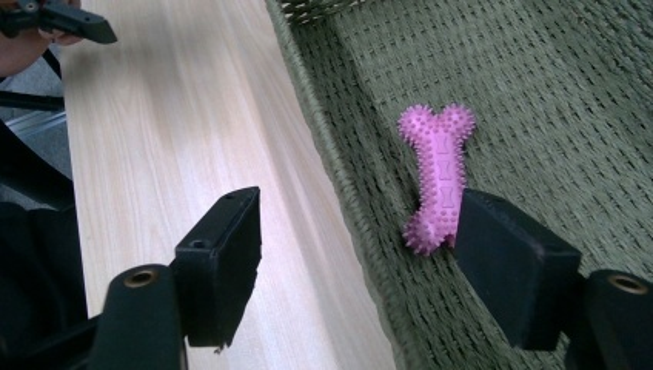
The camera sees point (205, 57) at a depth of 14.1 inches.
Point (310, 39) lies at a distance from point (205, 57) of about 4.6 inches.
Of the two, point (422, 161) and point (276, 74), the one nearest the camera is point (422, 161).
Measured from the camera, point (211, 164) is 12.3 inches away.
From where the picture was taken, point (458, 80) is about 11.6 inches away.
